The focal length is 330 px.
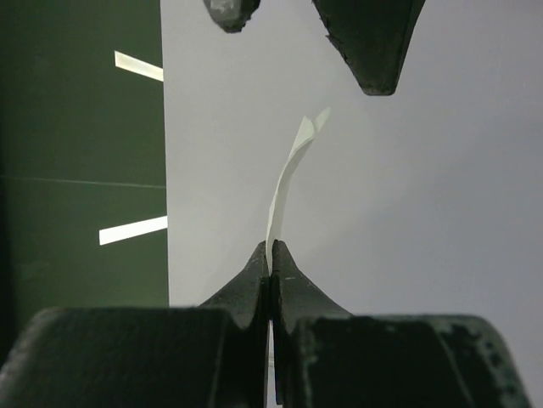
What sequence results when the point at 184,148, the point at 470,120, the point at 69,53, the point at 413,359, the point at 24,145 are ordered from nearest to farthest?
the point at 413,359 → the point at 470,120 → the point at 184,148 → the point at 69,53 → the point at 24,145

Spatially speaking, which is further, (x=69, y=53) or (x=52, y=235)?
(x=52, y=235)

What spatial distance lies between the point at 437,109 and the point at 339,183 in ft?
0.732

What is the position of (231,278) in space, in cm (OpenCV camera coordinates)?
(-11.0, 17.7, 80.4)

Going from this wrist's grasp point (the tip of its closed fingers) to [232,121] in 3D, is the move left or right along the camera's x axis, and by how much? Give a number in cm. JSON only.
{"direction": "left", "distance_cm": 9.7}

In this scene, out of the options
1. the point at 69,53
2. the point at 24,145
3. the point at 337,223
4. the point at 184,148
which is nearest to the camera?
the point at 337,223

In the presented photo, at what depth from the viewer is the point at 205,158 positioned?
2.552 feet

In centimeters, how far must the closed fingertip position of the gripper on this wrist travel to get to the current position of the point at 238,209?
62.4

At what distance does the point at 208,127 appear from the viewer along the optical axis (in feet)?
2.507

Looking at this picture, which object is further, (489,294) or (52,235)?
(52,235)

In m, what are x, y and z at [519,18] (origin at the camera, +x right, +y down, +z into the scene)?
(0.397, -0.304, 0.538)

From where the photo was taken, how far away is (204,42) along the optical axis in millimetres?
734

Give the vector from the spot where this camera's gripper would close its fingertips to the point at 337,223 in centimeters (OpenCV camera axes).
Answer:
(12.9, 2.0, 54.6)

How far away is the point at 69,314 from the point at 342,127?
2.193 ft

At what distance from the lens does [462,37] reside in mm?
569

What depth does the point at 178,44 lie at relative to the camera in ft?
2.478

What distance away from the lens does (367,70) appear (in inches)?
4.96

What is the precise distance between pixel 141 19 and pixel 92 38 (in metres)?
0.303

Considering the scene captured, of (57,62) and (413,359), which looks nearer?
(413,359)

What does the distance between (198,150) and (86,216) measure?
1.409 m

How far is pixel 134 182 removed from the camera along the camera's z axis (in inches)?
67.40

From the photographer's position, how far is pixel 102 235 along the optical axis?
1894 mm

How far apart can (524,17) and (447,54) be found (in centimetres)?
11.8

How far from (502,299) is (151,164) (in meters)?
1.531

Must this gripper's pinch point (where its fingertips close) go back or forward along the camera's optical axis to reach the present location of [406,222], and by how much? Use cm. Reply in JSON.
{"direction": "forward", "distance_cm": 49.8}

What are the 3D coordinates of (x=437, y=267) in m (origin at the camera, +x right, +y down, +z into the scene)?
(0.310, 0.120, 0.638)

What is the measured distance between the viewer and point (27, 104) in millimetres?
1860
